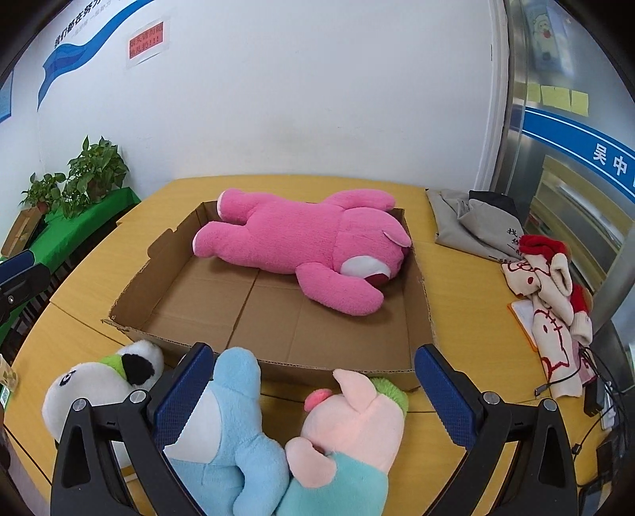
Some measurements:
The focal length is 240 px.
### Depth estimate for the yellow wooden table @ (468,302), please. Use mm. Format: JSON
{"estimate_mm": 387}

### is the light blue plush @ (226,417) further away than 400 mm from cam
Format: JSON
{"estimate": false}

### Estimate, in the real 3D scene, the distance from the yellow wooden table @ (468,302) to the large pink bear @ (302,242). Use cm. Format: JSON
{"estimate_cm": 32.1}

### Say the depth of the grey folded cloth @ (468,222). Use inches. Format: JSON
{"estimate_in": 19.9}

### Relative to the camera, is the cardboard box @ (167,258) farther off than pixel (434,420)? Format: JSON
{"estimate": true}

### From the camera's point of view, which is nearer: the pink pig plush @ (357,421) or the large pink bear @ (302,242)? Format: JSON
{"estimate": "pink pig plush"}

